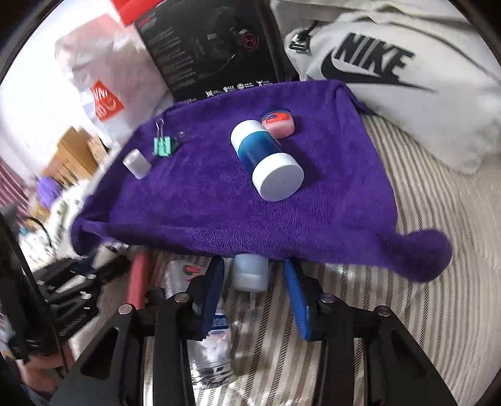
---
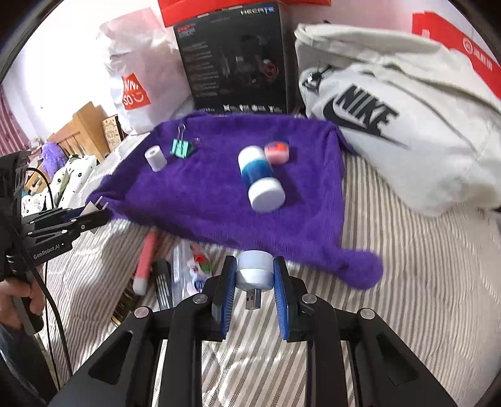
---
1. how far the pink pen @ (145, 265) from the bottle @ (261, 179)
approx. 0.148 meters
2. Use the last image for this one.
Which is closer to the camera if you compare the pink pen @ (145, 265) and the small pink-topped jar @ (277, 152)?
the pink pen
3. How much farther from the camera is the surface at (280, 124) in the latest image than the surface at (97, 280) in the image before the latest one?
0.151 meters
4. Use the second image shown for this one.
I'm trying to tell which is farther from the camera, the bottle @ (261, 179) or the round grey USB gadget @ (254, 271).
the bottle
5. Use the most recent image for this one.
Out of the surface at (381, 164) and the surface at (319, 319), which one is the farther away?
the surface at (381, 164)
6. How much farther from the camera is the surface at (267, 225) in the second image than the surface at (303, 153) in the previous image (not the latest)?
0.027 meters
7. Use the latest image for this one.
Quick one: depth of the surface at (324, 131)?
approx. 0.238 meters
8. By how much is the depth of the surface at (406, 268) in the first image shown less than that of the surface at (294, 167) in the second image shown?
0.158 meters
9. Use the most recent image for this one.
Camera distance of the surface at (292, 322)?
approx. 0.064 meters
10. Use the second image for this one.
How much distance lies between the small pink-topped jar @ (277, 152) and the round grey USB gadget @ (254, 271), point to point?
approx. 0.177 meters
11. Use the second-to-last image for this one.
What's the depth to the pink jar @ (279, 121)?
approx. 0.178 meters
